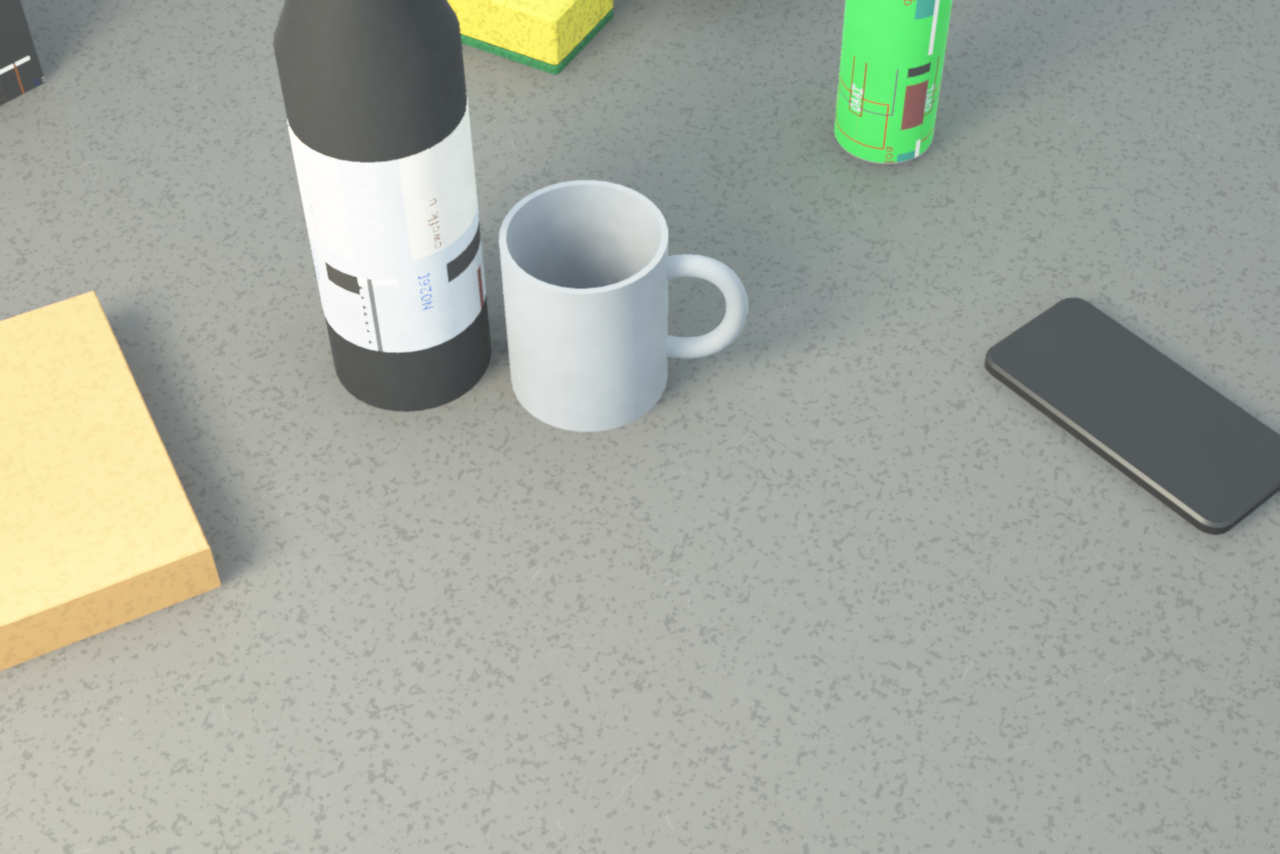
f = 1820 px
more remote of the mug at [600, 331] and pixel [1034, 259]: Pixel [1034, 259].
more remote of pixel [391, 161] and pixel [622, 5]: Pixel [622, 5].
more remote of the phone at [1142, 413] and pixel [1030, 161]: Pixel [1030, 161].
true distance the mug at [600, 331] to the phone at [1142, 413]: 255 millimetres.
